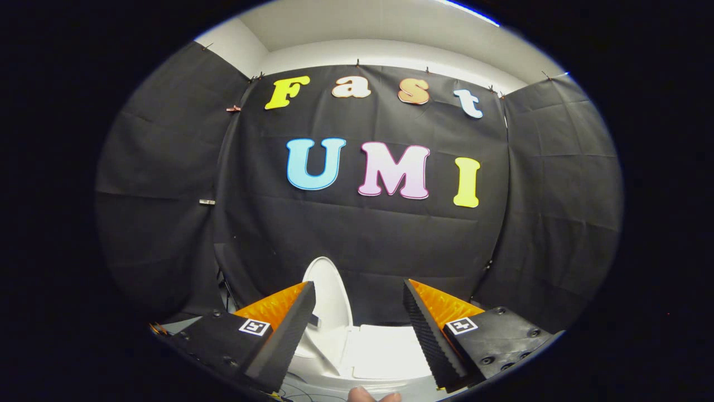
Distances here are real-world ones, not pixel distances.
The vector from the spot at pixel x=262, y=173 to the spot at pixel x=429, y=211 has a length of 1.00m.
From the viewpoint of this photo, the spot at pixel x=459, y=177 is 0.90m away.
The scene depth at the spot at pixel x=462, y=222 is 0.92m.
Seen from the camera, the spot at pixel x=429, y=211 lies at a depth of 0.93m.
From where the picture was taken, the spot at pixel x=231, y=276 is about 0.95m away.
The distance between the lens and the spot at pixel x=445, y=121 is 0.88m.
